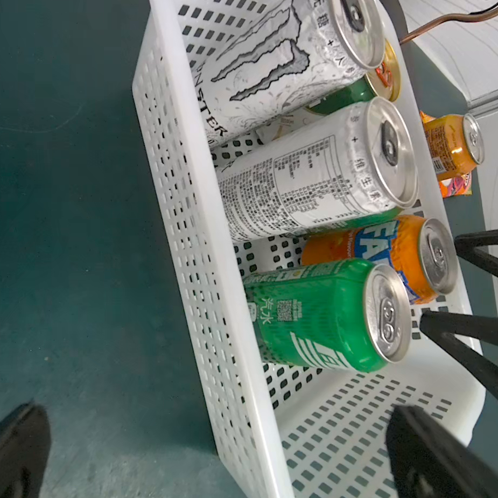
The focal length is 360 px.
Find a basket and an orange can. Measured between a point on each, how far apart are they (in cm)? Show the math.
Basket: pixel (297, 421), depth ≈ 29.1 cm
Orange can: pixel (452, 132), depth ≈ 37.6 cm
Difference in the image plane ≈ 29.8 cm
Depth difference = 37.6 − 29.1 = 8.5 cm
Straight-line distance = √(difference in the image plane² + depth difference²) = √(29.8² + 8.5²) = 31.0 cm
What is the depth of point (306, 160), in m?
0.190
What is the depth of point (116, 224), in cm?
24.0
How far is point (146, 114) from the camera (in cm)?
23.9
